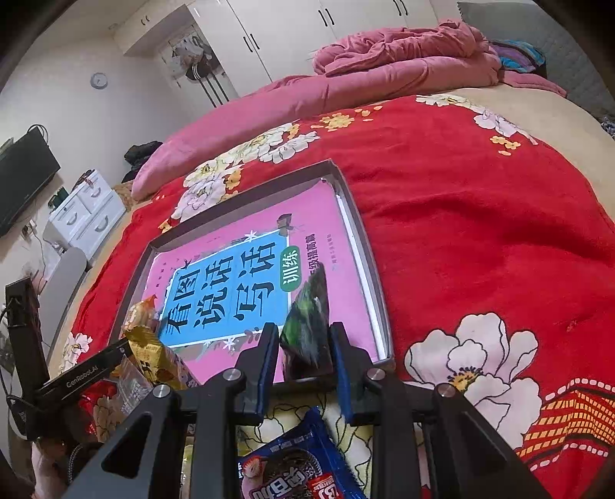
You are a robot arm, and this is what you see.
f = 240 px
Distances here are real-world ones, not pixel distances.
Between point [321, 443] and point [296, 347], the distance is 5.5 centimeters.
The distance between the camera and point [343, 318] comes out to 16.0 centimeters.
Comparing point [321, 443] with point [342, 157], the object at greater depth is point [342, 157].
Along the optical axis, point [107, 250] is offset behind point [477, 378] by 46.9 centimeters.
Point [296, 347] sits 11.6 centimeters from the camera.
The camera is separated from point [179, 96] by 232.4 centimeters.
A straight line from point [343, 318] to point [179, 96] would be 375.5 centimeters long.
